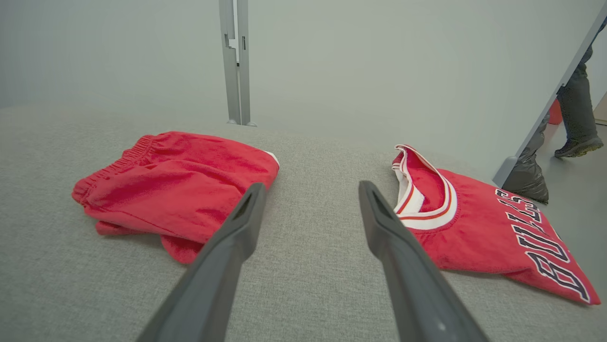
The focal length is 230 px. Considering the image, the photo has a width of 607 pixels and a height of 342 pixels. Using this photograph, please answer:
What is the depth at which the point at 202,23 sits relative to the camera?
66.2cm

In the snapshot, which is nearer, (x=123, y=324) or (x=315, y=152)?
(x=123, y=324)

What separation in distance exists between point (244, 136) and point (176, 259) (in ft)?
0.883

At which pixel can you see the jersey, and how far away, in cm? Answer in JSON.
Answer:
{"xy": [483, 223], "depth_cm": 25.7}

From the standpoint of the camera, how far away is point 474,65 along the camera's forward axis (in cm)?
67.0

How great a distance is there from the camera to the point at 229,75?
2.422ft

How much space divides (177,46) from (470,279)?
0.874 meters

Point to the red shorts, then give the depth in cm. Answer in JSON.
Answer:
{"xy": [175, 180], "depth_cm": 23.2}

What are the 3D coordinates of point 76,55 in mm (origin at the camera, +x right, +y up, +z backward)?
(-750, 381, -731)

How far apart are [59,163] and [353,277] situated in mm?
394

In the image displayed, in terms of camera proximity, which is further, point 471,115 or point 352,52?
point 471,115

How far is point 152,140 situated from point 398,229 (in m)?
0.285

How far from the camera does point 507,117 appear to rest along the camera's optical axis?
743 millimetres

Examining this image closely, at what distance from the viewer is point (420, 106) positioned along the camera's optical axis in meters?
0.745

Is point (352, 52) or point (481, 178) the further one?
point (352, 52)

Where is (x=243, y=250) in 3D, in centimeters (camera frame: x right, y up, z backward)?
(-2.1, -2.8, -8.2)

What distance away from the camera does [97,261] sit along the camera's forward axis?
7.74 inches

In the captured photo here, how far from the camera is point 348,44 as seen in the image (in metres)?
0.666

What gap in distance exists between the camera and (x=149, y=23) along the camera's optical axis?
2.200 ft
